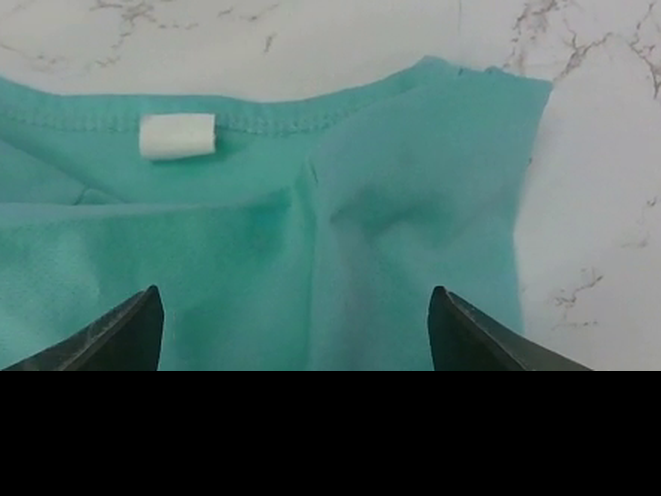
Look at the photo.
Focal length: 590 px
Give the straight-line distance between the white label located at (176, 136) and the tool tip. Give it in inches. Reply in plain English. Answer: Distance from the fingertips to the white label located at (176, 136): 3.1 in.
